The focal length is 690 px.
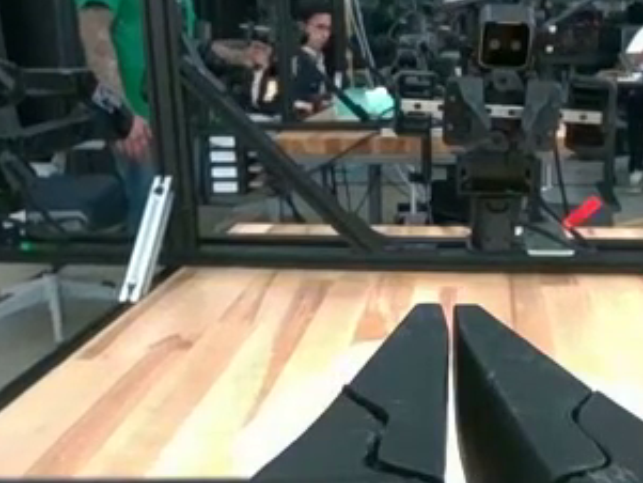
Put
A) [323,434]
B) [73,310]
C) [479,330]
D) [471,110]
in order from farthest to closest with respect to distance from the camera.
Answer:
[73,310] > [471,110] > [479,330] > [323,434]

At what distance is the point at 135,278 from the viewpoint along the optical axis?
758 millimetres

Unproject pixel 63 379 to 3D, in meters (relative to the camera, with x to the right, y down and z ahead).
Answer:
(-0.203, 0.109, 0.578)

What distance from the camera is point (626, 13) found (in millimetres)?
4056

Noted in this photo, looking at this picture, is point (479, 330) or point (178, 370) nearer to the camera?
point (479, 330)

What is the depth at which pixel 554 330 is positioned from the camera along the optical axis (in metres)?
0.61

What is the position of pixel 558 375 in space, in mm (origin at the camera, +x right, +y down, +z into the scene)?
(27, 15, 78)

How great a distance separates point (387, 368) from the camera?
8.1 centimetres

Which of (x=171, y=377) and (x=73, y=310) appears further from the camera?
(x=73, y=310)

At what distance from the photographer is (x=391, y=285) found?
0.74 m

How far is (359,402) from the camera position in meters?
0.07

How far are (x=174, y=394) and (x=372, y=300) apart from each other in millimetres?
234

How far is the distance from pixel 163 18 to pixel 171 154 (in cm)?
14.7

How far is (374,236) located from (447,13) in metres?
0.28

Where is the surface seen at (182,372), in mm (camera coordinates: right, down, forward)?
(-110, 105, 578)

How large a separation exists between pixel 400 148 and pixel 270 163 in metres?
1.01

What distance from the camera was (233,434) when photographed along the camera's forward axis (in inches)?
19.01

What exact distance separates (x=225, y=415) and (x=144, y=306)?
0.25 metres

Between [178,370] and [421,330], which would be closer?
[421,330]

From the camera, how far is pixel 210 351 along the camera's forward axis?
615 mm

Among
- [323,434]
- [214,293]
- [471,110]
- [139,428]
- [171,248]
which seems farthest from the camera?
[171,248]

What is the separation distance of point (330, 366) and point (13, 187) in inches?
20.14

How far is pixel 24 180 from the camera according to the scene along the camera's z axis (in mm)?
878
